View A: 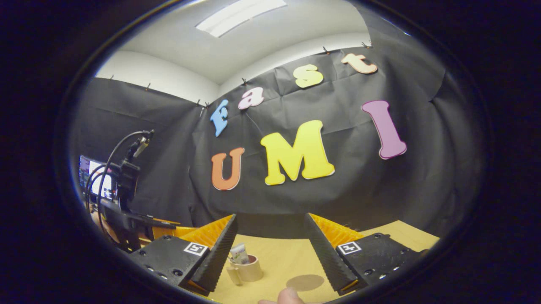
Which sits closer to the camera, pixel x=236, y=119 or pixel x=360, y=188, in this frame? Pixel x=360, y=188
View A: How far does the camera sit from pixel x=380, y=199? 38.2 cm
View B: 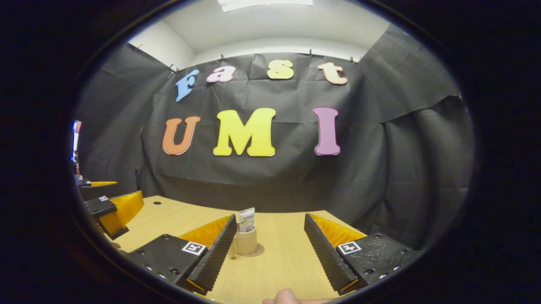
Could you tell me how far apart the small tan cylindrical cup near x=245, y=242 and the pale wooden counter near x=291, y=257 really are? 13.8 cm
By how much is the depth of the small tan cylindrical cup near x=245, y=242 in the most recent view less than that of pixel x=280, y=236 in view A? 28.0 cm
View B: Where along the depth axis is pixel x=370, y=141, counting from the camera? 63.8 cm
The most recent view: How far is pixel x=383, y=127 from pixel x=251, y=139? 82.7 cm
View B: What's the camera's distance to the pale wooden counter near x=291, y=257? 26.6 cm
